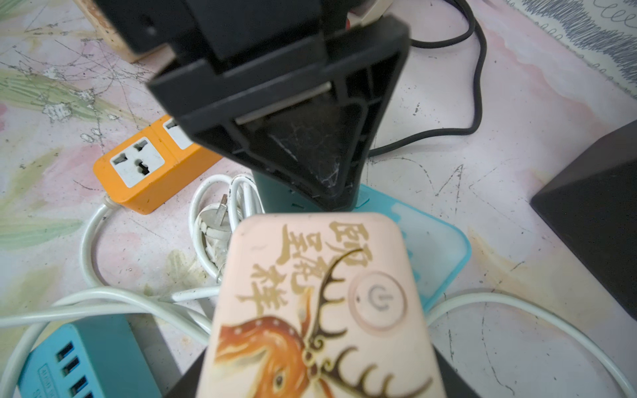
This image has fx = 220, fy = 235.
Q1. the depth at the surface at (579,179)? Reply in plain English.
A1. I'd say 19 cm.

Q2. Which of the surface at (482,274) and the surface at (397,385) is at the greater distance from the camera? Reply in plain English.
A2. It's the surface at (482,274).

Q3. How far away does the surface at (183,321) sit from the point where this was shot? Reply in plain English.
A3. I'd say 16 cm.

Q4. the surface at (77,260) vs the surface at (53,31), which is further away
Reply in plain English.
A4. Farther: the surface at (53,31)

Q5. what is distance of the surface at (577,257) to the camera
Reply in plain English.
A5. 22 cm or so.

Q6. How far is the surface at (482,274) from the surface at (397,385)? Reply in plain English.
A6. The distance is about 21 cm.

